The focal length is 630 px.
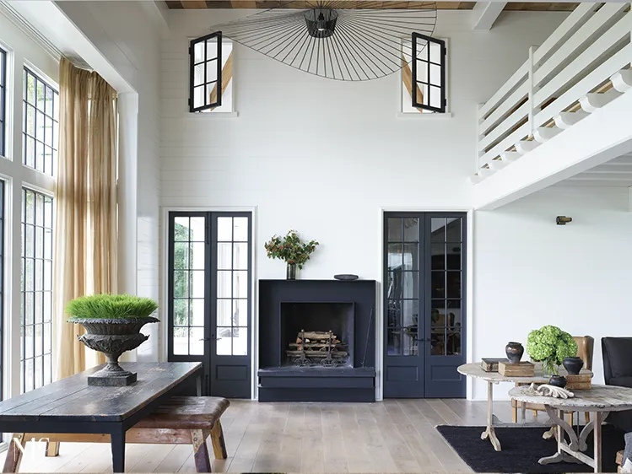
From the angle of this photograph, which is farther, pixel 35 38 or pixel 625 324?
pixel 625 324

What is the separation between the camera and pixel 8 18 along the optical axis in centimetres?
501

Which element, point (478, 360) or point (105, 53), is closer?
point (105, 53)

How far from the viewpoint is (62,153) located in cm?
576

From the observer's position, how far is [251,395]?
7.56 metres

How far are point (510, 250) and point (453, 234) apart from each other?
0.72 metres

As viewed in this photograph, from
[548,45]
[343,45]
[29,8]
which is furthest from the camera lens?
[343,45]

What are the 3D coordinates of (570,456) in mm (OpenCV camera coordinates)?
(2051, 1769, 5033)

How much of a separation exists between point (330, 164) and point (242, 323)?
223 cm

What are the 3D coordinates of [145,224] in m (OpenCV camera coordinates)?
(-1.87, -0.13, 6.87)

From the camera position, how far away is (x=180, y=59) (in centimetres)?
769

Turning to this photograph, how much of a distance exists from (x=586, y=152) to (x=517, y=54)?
12.4 feet

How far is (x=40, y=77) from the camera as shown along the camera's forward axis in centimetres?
575

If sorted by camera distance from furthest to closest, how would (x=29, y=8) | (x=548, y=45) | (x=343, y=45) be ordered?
(x=343, y=45) → (x=548, y=45) → (x=29, y=8)

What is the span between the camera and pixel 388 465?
16.0ft

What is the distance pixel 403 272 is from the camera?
7.71 m

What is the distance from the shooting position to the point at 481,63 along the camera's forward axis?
7.76 meters

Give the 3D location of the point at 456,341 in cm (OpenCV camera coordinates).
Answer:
(172, 128, 766)

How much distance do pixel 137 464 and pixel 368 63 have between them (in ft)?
17.6

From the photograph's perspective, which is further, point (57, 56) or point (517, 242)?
point (517, 242)

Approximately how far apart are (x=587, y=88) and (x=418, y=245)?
3.58m

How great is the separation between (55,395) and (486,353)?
17.4 ft

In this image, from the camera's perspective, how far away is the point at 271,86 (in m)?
7.69
